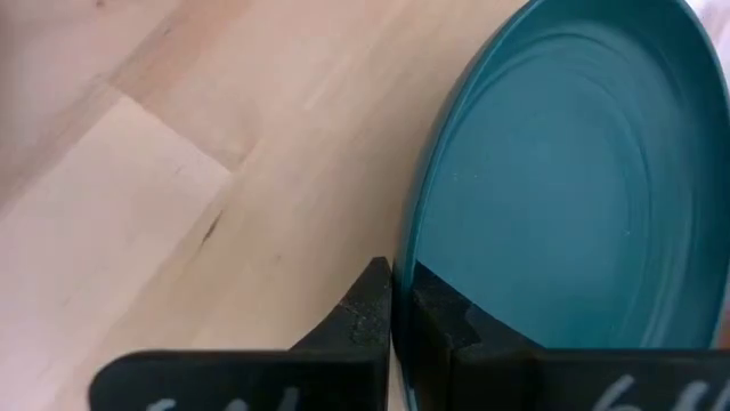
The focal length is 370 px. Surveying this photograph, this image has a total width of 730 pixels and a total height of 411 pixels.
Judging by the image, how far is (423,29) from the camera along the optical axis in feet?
0.507

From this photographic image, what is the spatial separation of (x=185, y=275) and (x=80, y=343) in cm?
3.3

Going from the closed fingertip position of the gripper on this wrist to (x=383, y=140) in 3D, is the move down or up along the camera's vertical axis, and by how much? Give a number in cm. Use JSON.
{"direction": "up", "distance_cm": 4.5}

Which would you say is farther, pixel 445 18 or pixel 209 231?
pixel 445 18

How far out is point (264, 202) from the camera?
12.8 cm

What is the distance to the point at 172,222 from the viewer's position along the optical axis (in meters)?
0.116

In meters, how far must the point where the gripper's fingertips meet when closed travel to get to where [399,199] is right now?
0.045

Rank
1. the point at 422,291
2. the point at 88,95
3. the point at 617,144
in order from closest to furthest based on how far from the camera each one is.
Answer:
the point at 422,291 < the point at 88,95 < the point at 617,144

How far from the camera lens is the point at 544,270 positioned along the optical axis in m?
0.145

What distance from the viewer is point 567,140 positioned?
14.5cm

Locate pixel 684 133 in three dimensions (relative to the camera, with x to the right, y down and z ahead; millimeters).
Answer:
(151, -35, 171)

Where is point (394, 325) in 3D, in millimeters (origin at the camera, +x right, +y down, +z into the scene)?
(8, 28, 89)

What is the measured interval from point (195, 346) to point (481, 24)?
173 millimetres

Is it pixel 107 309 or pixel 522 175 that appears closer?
pixel 107 309

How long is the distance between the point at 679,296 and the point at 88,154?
0.822ft

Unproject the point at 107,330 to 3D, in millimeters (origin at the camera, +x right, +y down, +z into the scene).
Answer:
(-75, 36, 109)

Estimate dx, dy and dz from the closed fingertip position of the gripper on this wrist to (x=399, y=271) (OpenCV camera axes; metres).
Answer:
(-0.001, -0.003, -0.016)

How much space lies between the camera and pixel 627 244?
0.549ft

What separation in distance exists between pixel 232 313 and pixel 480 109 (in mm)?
107

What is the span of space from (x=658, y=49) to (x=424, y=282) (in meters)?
0.155

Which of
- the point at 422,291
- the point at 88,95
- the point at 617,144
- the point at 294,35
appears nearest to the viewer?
the point at 422,291

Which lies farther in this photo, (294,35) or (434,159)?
(294,35)

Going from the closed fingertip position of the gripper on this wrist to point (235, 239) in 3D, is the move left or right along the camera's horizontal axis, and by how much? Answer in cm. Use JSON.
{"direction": "left", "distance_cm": 5.3}

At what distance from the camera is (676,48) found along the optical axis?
15.6 cm

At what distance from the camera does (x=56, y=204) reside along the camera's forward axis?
0.344 ft

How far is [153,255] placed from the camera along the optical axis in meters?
0.114

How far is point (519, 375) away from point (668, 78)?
0.610 feet
